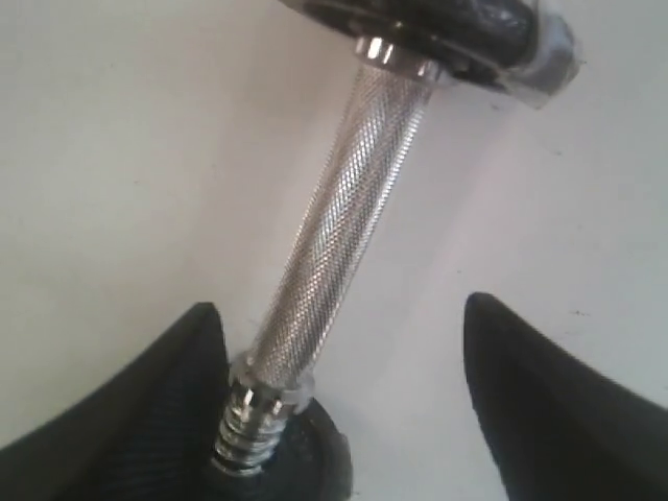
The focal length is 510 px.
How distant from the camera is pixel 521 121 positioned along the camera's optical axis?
0.752 feet

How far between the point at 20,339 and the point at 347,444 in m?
0.178

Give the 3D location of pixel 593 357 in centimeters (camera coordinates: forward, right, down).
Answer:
(23.9, 12.0, 5.9)

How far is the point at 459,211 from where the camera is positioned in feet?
0.781

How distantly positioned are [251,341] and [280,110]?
11.5 centimetres

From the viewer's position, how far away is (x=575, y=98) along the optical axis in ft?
0.737

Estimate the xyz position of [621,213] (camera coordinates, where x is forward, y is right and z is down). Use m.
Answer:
(0.229, 0.127, -0.007)

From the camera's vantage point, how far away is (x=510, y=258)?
0.238 m

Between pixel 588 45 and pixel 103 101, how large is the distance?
0.731ft

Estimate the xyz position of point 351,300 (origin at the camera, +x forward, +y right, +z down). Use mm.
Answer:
(250, 9, 34)

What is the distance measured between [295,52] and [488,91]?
8.9 cm

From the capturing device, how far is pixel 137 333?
26.4cm

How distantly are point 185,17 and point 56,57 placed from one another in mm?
68

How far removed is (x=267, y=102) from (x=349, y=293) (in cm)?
9.9

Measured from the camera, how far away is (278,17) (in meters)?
0.237

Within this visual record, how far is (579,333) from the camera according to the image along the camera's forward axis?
0.238 metres

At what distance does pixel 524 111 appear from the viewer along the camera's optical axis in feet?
0.749

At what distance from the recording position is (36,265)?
0.266m
